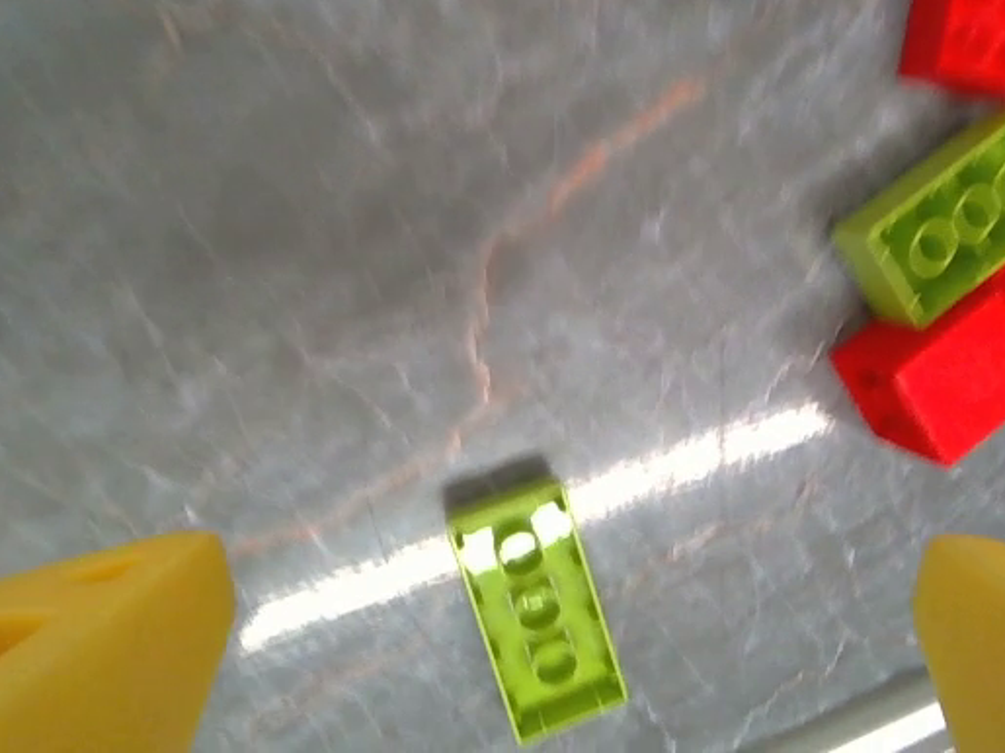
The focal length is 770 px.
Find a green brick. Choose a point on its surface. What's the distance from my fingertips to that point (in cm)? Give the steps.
Where the fingertips would meet: pixel (570, 570), depth ≈ 9.4 cm
Green brick: pixel (941, 231), depth ≈ 20.8 cm
Ahead = object depth − fingertip depth = 20.8 − 9.4 = 11.4 cm
Right of the fingertips ≈ 10.3 cm
Down from the fingertips ≈ -5.0 cm
Distance = √(ahead² + right² + down²) = √(11.4² + 10.3² + (-5.0)²) = 16.2 cm
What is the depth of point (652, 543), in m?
0.22
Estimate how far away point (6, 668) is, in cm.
6.1
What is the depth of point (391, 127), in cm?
19.8
